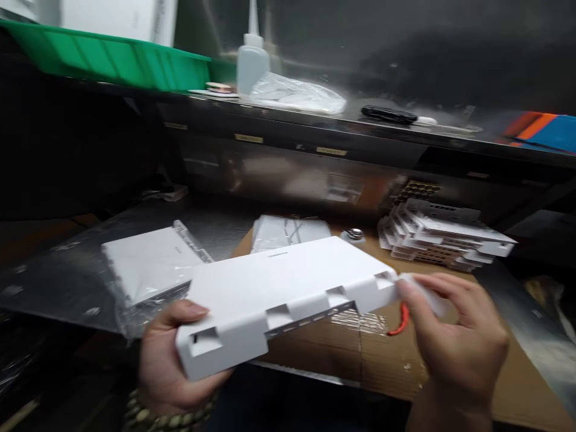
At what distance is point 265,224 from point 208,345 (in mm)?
425

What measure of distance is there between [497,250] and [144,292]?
2.561 feet

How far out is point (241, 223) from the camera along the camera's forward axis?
59.5 cm

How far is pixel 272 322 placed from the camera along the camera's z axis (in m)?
0.178

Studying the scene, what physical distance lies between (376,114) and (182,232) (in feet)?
1.932

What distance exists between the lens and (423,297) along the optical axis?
0.182 m

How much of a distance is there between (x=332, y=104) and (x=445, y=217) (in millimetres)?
484

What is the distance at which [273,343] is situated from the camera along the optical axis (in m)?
0.316

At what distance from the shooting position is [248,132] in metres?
0.592

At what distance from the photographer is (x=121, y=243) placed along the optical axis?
1.588 ft

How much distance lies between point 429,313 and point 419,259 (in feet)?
1.396

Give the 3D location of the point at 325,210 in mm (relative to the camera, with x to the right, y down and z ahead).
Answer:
(140, -25, 676)

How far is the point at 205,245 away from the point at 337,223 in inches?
15.91

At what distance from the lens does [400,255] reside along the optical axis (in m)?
0.515

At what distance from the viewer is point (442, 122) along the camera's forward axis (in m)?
0.379

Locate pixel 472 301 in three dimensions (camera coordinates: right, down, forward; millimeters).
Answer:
(177, 109, 162)

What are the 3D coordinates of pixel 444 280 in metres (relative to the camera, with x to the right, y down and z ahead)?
(0.168, 0.091, 0.184)

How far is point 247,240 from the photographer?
53.0 centimetres
